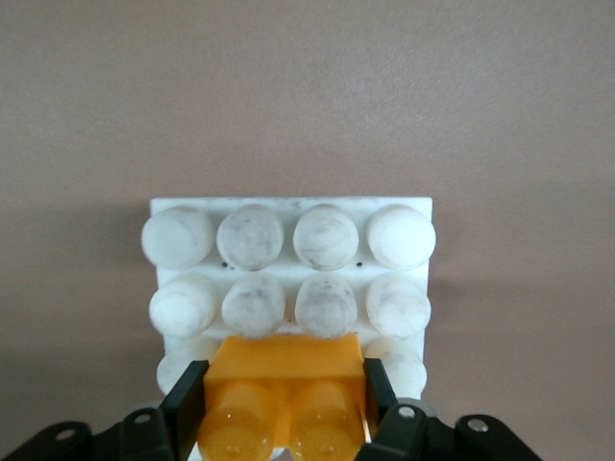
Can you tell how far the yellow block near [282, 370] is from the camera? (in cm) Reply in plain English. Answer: In camera coordinates, the yellow block near [282, 370] has a depth of 14.0 cm.
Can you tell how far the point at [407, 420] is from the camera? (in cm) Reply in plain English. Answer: In camera coordinates, the point at [407, 420] has a depth of 10.8 cm.
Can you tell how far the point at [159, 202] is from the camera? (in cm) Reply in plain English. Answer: In camera coordinates, the point at [159, 202] has a depth of 17.1 cm.
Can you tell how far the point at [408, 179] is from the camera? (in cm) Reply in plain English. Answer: In camera coordinates, the point at [408, 179] has a depth of 17.1 cm.
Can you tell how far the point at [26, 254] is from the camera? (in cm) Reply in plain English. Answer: In camera coordinates, the point at [26, 254] has a depth of 18.2 cm.
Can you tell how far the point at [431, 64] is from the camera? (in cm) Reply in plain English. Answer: In camera coordinates, the point at [431, 64] has a depth of 16.1 cm.
